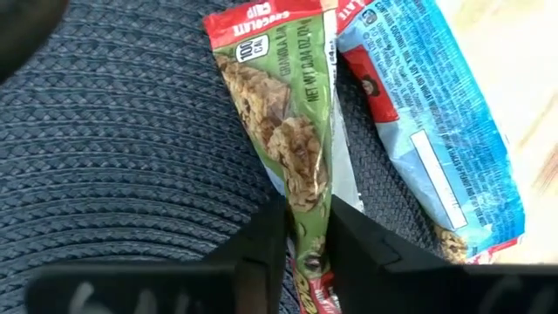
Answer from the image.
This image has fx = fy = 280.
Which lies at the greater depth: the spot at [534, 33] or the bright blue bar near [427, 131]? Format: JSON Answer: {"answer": "spot at [534, 33]"}
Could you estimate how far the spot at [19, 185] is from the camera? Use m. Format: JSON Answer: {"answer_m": 0.083}
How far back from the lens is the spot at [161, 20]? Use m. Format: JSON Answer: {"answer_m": 0.087}
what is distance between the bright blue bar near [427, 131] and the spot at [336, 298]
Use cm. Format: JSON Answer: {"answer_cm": 6.8}
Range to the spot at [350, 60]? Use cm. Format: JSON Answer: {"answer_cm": 10.0}
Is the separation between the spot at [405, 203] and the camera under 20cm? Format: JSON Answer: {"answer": true}
